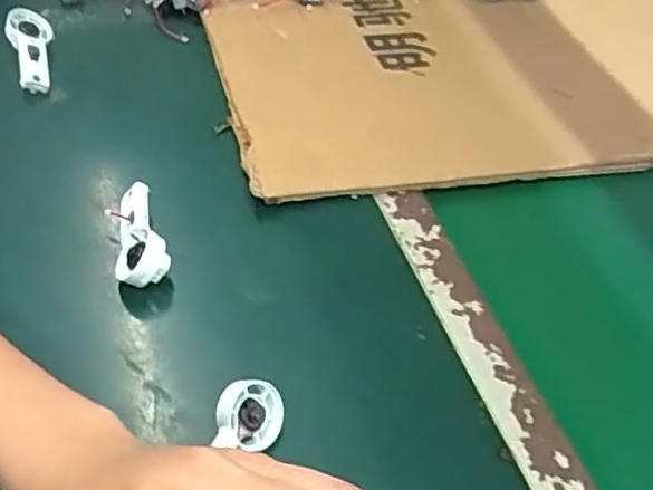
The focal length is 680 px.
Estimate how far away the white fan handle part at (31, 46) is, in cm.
61.6
